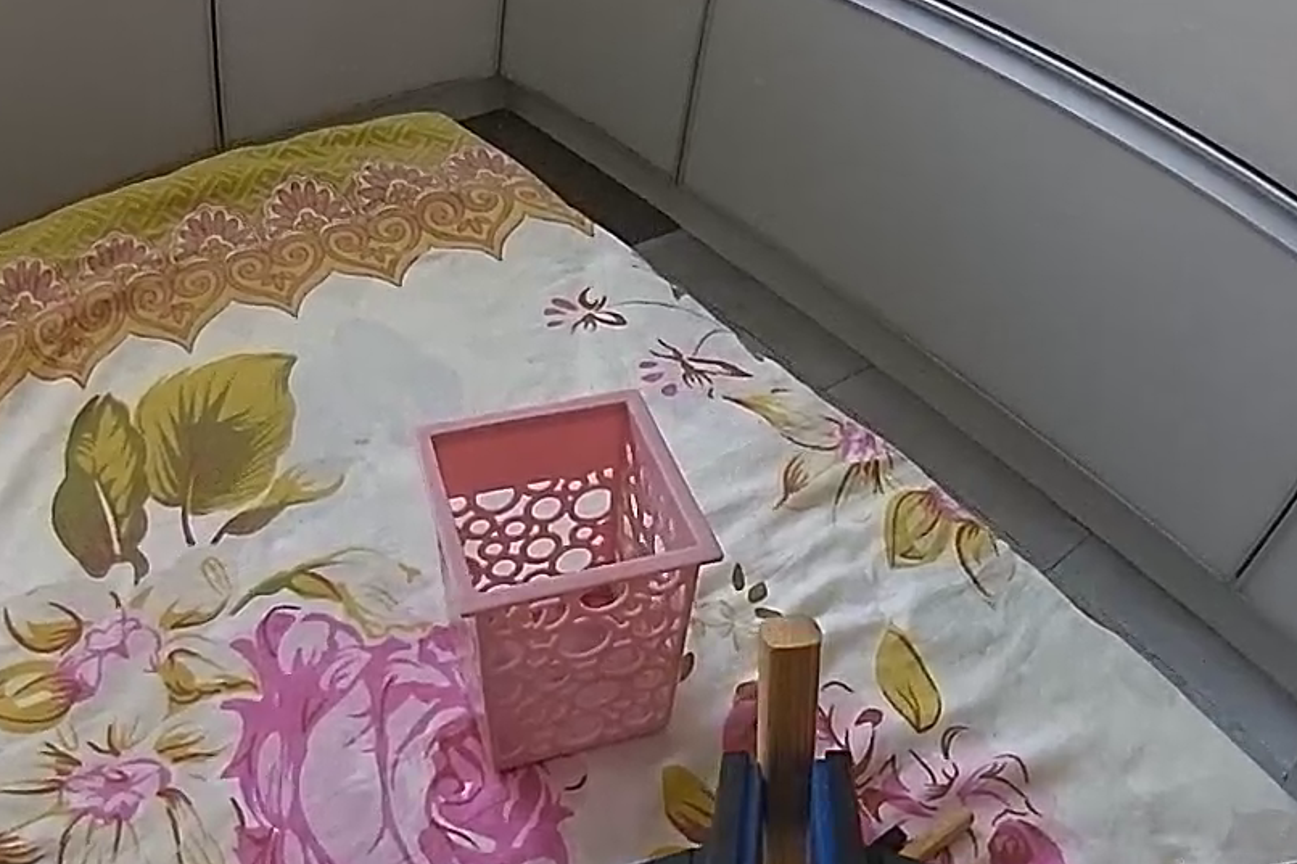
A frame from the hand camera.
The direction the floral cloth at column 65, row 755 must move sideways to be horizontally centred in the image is right.
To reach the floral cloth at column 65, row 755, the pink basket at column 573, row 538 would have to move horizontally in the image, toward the left.
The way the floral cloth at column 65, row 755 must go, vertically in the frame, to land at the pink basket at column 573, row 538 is up.
